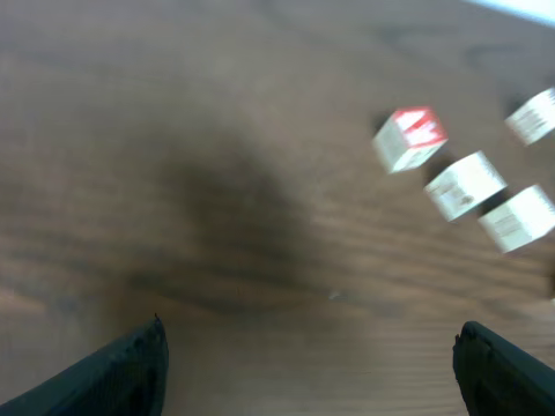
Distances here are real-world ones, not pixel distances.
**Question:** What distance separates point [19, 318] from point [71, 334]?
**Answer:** 2 cm.

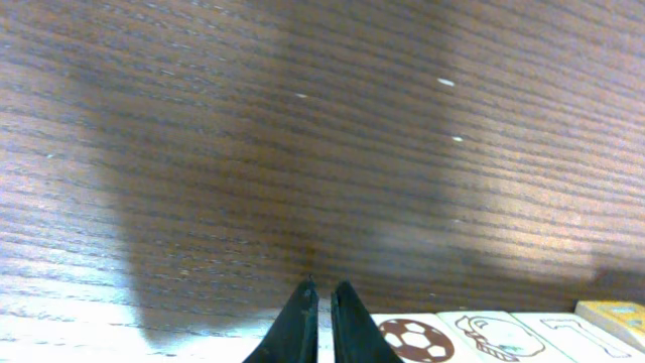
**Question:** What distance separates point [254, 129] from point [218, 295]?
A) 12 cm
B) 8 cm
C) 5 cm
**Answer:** C

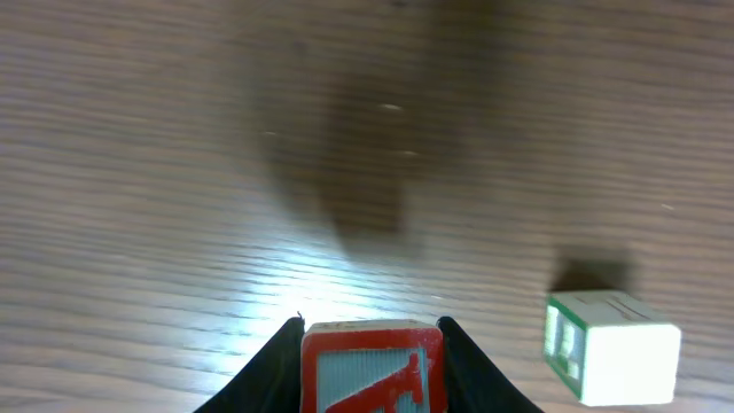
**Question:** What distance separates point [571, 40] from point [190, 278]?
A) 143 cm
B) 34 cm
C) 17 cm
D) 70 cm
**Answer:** C

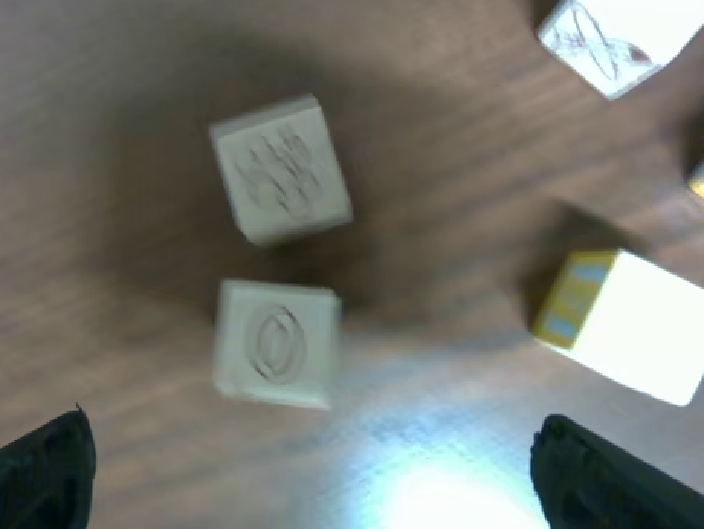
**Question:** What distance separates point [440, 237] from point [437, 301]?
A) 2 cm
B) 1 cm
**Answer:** A

